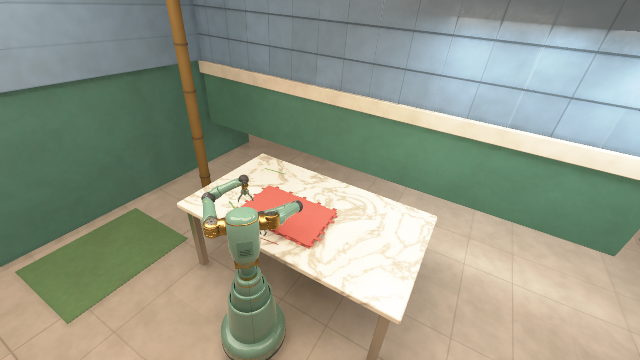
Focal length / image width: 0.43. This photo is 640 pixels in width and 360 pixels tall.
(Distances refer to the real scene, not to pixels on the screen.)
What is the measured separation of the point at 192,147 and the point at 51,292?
7.151 ft

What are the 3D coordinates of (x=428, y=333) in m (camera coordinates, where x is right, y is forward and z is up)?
(0.884, 2.316, -1.251)

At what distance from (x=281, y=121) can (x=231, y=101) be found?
2.642ft

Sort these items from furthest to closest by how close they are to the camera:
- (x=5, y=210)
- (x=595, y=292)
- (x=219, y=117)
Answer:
(x=219, y=117)
(x=595, y=292)
(x=5, y=210)

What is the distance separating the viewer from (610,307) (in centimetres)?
263.6

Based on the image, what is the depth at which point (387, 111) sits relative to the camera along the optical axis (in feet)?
8.814

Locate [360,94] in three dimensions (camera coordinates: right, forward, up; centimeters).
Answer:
(39.7, 278.7, 83.8)

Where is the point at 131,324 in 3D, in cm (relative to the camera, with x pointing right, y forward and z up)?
(-147.3, 222.1, -112.9)

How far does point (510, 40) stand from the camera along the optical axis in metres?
2.040

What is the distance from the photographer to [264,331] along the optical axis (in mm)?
1969

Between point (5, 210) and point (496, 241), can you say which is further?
point (496, 241)

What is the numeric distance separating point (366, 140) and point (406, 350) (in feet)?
6.252

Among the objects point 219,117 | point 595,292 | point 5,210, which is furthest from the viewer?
point 219,117

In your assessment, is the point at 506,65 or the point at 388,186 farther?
the point at 388,186

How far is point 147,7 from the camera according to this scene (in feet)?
9.530

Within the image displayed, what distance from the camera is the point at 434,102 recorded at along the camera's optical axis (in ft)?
8.139

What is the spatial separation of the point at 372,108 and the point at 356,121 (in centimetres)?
24.4

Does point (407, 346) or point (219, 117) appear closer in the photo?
point (407, 346)

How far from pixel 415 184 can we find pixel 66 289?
3301mm

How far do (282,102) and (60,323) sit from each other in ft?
9.107

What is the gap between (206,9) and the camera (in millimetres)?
3255

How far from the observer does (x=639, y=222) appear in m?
2.134

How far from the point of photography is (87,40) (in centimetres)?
256.7
